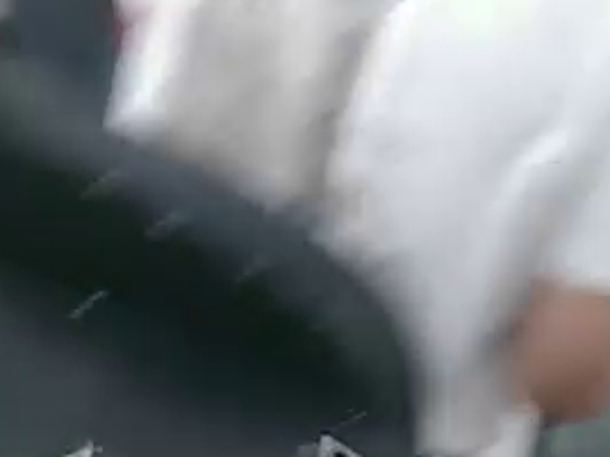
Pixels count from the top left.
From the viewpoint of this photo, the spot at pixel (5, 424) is 50 cm away.
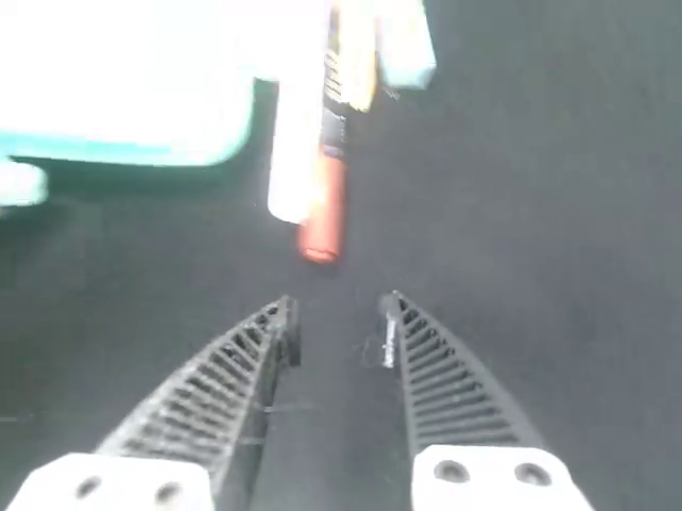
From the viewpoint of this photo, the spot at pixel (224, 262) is 18 cm away.
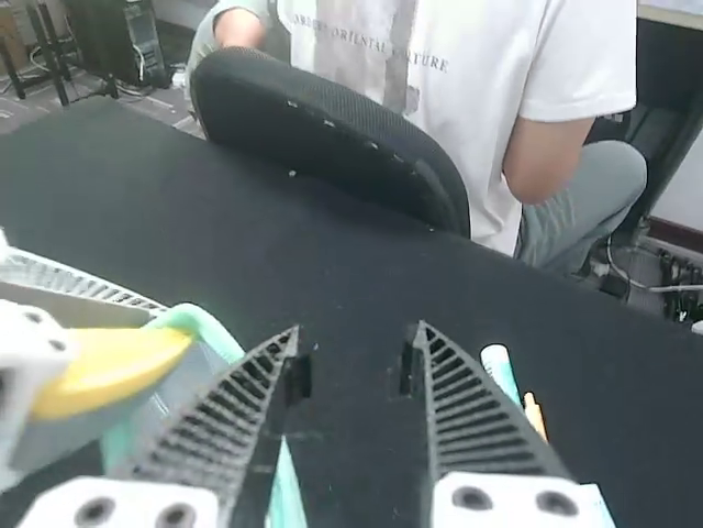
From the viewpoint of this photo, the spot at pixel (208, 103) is 57 cm away.
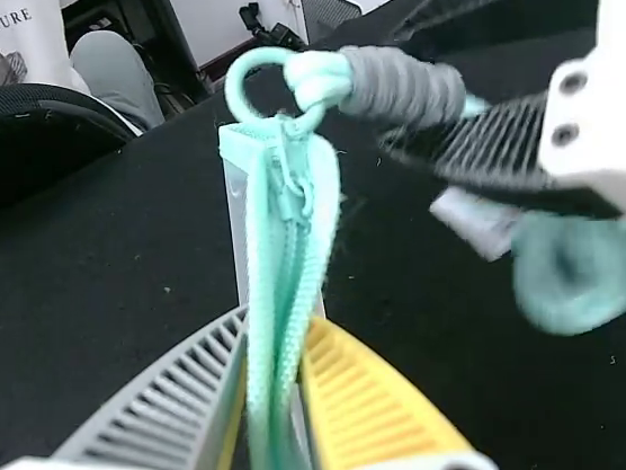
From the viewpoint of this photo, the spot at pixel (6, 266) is 39 cm away.
